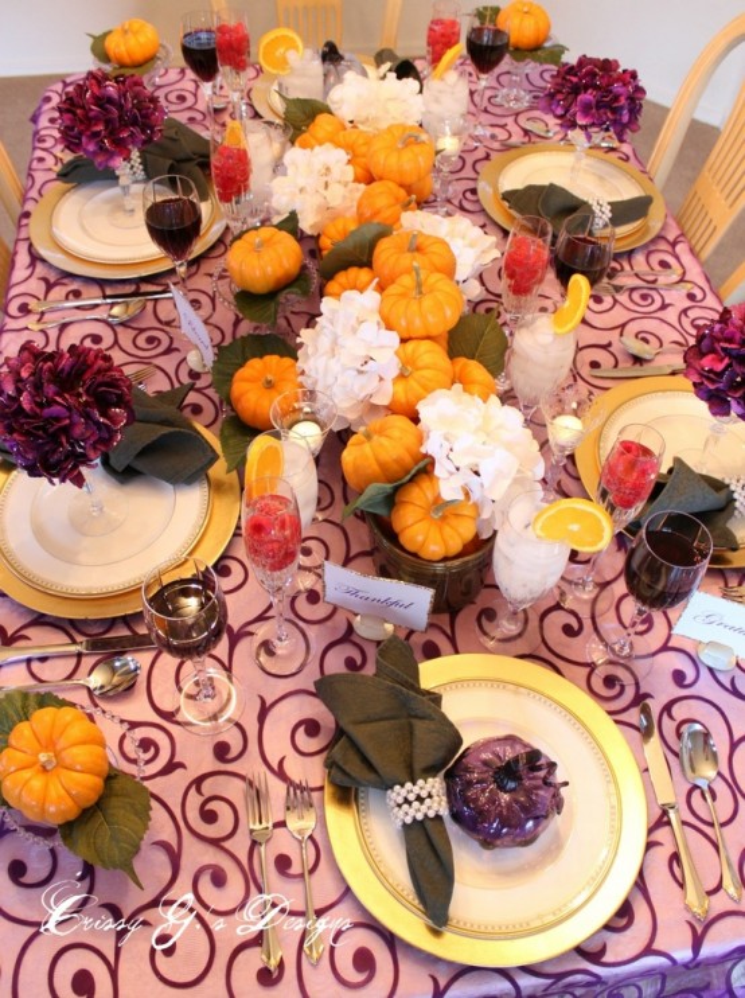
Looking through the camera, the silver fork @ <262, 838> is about 1.096 m away.
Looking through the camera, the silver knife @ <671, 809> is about 1.133 m away.
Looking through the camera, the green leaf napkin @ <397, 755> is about 1.092 m away.
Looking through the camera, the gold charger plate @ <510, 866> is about 1.072 m away.
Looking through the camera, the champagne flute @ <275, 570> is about 1.172 m away.
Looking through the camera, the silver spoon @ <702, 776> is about 1.158 m away.
